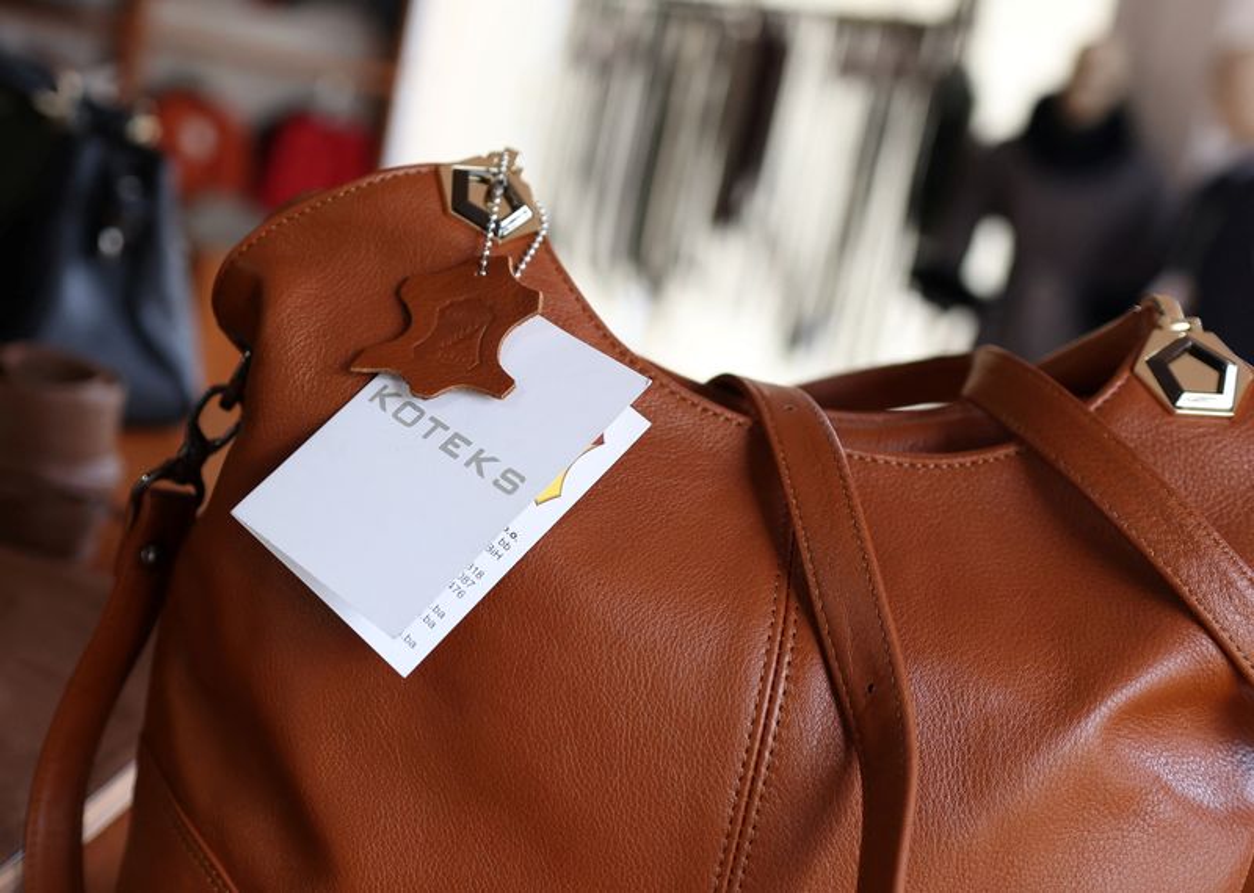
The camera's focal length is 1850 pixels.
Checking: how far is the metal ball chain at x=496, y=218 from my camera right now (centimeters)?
The depth is 44.5 cm.
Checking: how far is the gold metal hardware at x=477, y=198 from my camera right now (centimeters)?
The depth is 44.8 cm.
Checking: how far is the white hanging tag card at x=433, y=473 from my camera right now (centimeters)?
The depth is 41.7 cm.
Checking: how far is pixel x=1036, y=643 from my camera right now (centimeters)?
The depth is 41.9 cm.
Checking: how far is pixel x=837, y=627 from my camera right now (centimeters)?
The depth is 40.8 cm.
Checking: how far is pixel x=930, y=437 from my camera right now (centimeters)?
The depth is 46.4 cm.
